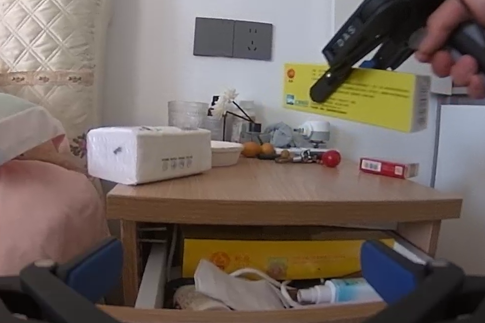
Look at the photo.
Prompt: Reading the scene left to right like a line of text, which comes first, the white tissue pack or the red ball?
Response: The white tissue pack.

Prompt: After rotating the image 180 degrees, does the red ball appear to the left of the white tissue pack?
Response: Yes.

Prompt: Is the yellow box seen at (376,97) neither left of the centre nor in the exact middle of the photo?
Response: Yes.

Prompt: A rope from the camera is just long enough to reach the red ball. Would it reach the white tissue pack too?
Response: Yes.

